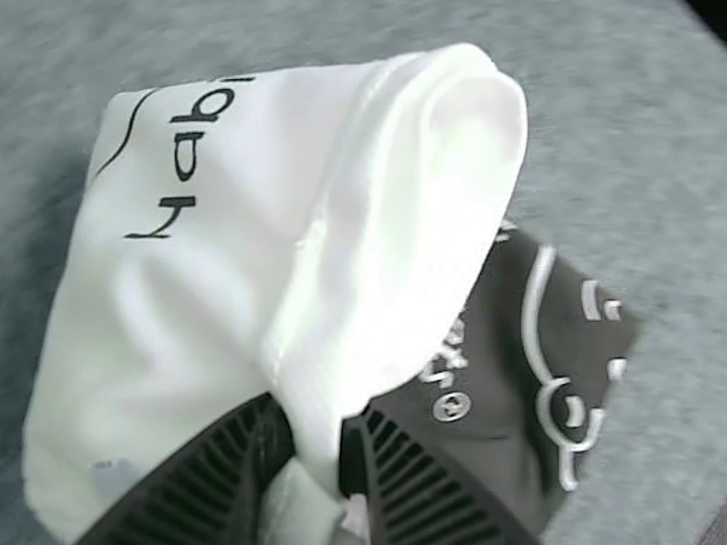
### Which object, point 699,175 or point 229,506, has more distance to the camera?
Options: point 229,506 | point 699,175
point 699,175

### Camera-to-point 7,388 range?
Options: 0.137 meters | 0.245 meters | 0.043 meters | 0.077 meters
0.245 meters

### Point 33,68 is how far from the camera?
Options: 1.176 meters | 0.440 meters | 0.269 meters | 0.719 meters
0.269 meters

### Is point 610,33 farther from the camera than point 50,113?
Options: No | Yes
Yes

